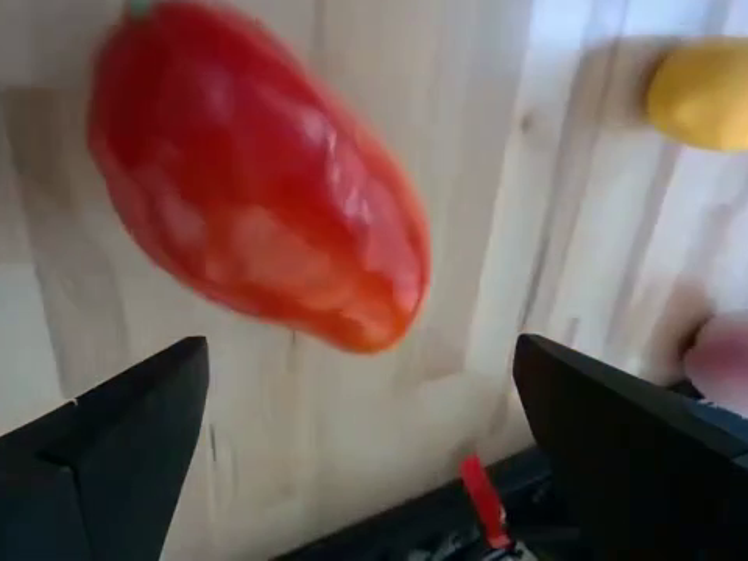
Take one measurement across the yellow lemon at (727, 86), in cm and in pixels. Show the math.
Actual size: about 4.8 cm
Opposite edges: (727, 38), (727, 150)
Apparent size = 150 - 38 = 112 px
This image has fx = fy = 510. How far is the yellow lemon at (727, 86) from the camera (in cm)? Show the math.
Distance = focal length * actual size / apparent size = 510 * 4.8 / 112 = 21.9 cm
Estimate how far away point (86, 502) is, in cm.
6.2
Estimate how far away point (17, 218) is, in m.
0.137
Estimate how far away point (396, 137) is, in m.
0.183
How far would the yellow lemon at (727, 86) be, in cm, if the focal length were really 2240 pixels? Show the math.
Distance = focal length * actual size / apparent size = 2240 * 4.8 / 112 = 96.0 cm
